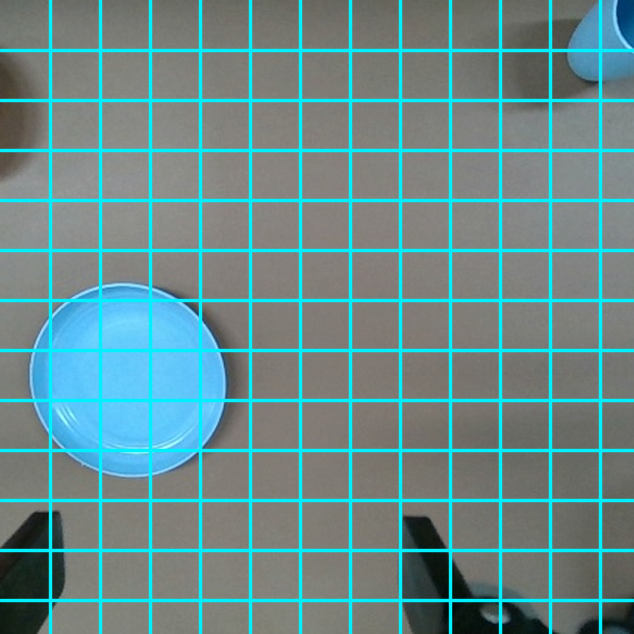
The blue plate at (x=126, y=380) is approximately 8 inches in width.
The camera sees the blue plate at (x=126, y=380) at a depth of 23 inches.
